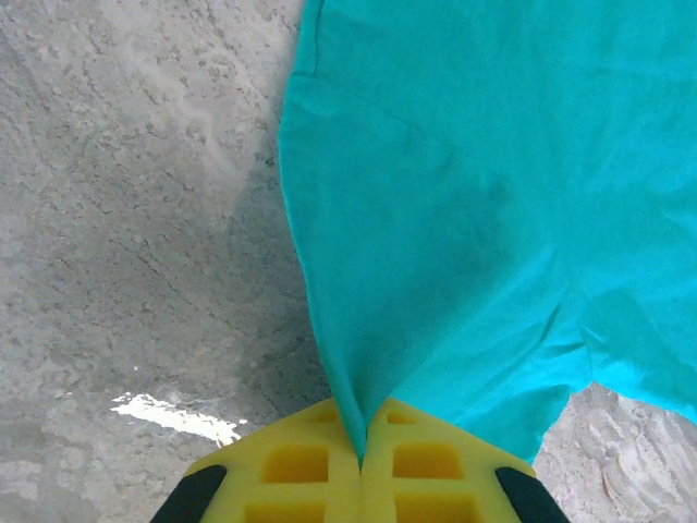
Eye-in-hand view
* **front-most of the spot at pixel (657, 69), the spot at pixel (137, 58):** The spot at pixel (137, 58)
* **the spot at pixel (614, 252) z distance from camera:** 18.0cm
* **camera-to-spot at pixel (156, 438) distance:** 12.0cm
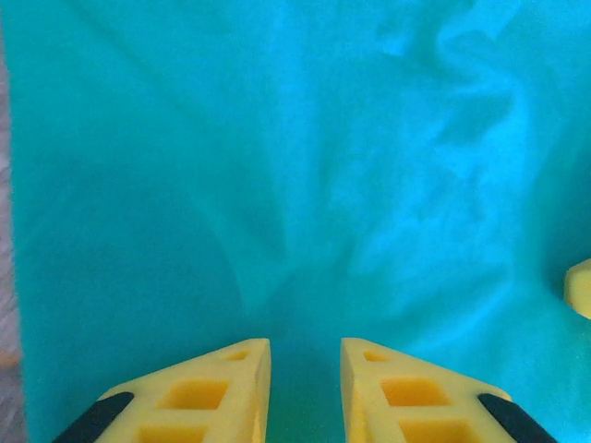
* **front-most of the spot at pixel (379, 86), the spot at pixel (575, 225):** The spot at pixel (379, 86)
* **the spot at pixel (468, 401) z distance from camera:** 6.1cm
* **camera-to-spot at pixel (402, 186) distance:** 12.0cm
